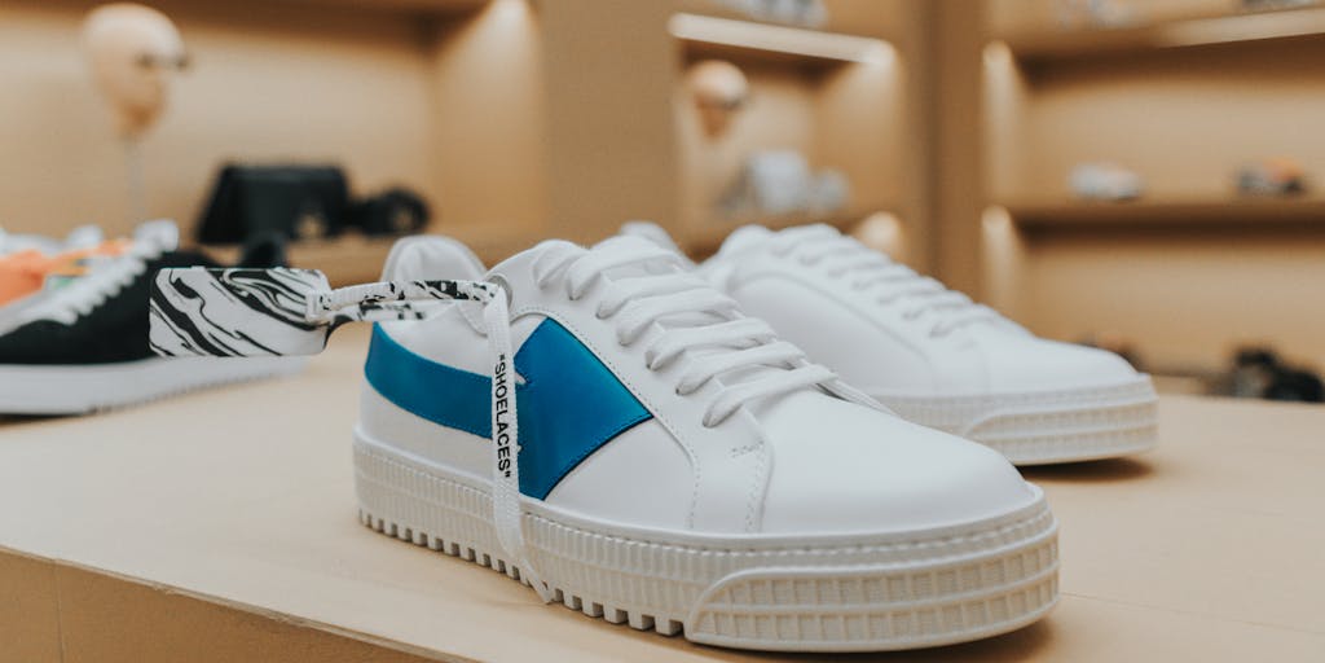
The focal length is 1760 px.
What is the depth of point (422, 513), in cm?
74.1
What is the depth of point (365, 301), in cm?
70.9
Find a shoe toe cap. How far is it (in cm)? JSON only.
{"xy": [880, 477], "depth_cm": 60.9}
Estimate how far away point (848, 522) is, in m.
0.597
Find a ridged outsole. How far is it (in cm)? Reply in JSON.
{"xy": [736, 571], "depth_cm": 60.2}
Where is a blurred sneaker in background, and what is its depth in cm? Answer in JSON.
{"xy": [937, 348], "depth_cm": 87.1}
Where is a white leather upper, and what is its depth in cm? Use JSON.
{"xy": [683, 455], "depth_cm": 64.2}
